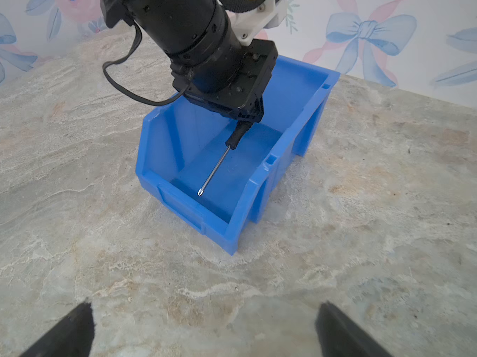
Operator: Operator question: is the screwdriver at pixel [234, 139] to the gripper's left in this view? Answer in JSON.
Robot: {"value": false}
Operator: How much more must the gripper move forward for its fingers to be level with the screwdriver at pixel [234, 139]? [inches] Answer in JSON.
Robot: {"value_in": 8.8}
